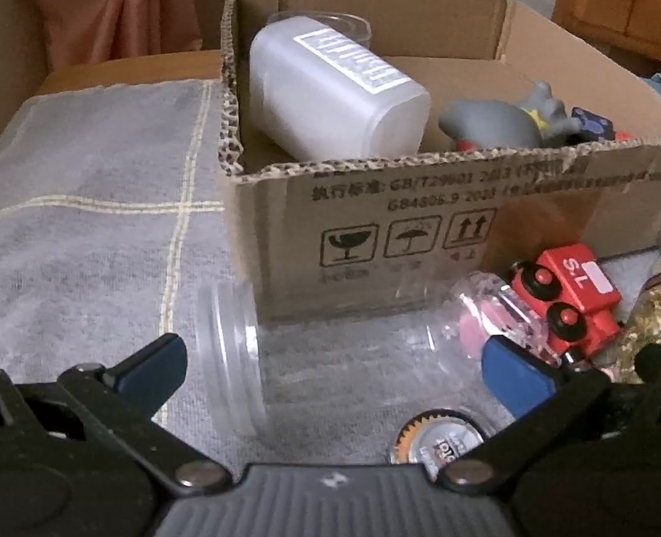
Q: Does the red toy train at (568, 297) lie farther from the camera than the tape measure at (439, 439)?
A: Yes
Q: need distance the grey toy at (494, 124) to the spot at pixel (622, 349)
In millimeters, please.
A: About 120 mm
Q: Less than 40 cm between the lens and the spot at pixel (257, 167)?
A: Yes
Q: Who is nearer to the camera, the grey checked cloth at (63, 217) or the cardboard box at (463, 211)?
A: The cardboard box
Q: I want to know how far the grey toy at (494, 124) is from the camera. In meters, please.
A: About 0.203 m
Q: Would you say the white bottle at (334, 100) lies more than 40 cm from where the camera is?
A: No
